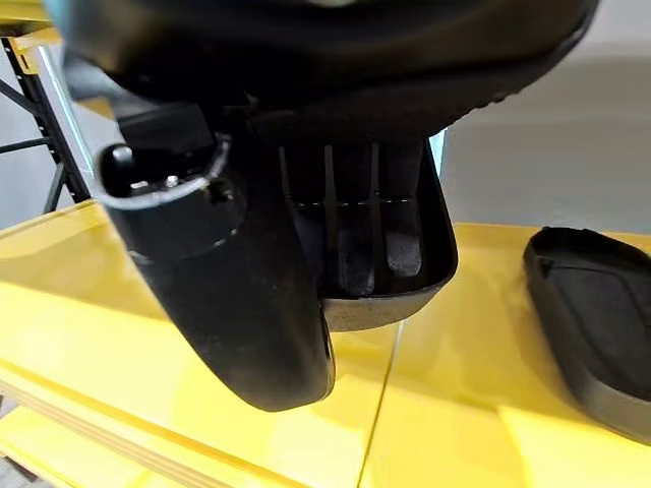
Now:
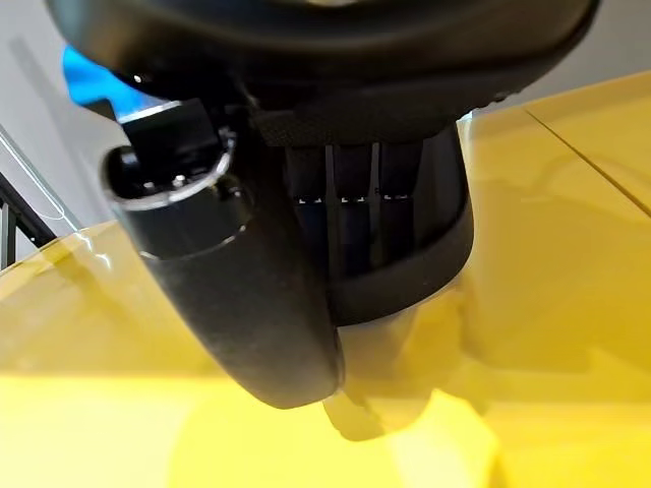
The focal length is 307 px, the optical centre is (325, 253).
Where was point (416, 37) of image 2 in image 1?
on the gripper
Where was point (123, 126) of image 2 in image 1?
on the gripper
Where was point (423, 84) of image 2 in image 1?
on the gripper
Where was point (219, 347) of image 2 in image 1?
on the gripper
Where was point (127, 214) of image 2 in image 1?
on the gripper
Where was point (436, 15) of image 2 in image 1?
on the gripper
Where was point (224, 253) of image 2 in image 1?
on the gripper
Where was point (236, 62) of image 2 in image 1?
on the gripper
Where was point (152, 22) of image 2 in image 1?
on the gripper
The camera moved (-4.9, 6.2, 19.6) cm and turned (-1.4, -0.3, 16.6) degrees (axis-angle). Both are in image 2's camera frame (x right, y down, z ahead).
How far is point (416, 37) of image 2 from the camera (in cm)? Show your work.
Match in image 1: it moves with the camera, so can't triangulate
Depth ≈ 4.4 cm
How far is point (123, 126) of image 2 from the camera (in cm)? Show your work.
Match in image 1: it moves with the camera, so can't triangulate
Depth ≈ 5.1 cm
